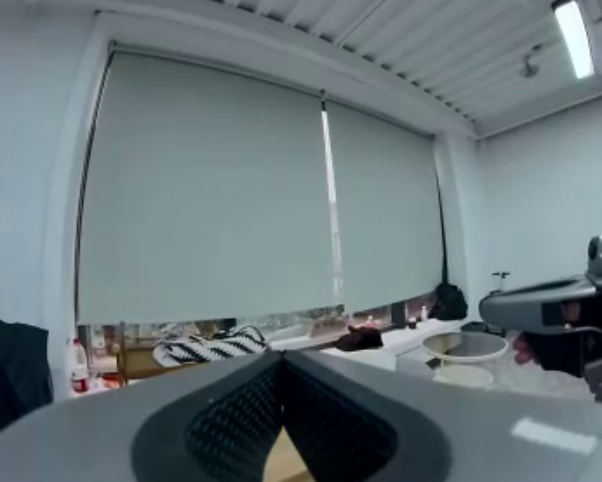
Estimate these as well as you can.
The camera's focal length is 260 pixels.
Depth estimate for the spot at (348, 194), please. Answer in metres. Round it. ~2.2 meters
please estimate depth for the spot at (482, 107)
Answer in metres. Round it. ~2.8 meters
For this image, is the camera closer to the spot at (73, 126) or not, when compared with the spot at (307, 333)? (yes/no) yes
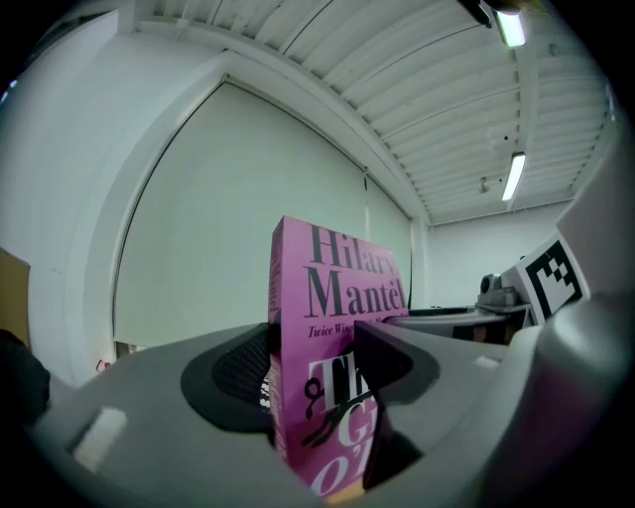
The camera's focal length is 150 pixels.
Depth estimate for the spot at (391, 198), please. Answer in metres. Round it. ~2.2 meters
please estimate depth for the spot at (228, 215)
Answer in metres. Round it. ~0.7 meters
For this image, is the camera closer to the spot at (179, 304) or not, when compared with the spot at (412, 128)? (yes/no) yes
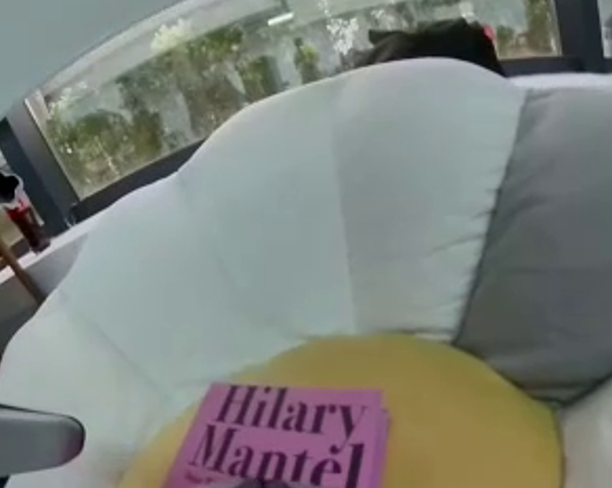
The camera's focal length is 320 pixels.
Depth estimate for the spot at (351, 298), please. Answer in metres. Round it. ~0.4 meters
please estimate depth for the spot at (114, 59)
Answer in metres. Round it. ~0.8 meters
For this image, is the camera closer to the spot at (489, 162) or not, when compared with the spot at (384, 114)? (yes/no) yes
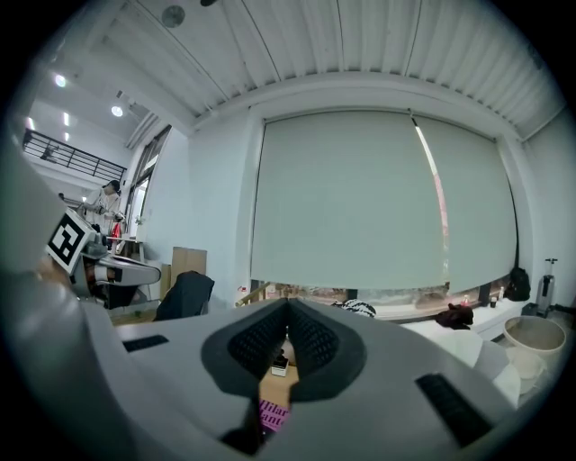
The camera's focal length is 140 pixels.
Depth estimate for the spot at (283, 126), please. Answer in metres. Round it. ~1.3 meters
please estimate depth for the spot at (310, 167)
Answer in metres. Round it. ~1.1 meters
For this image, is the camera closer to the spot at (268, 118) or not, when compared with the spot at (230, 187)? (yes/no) no
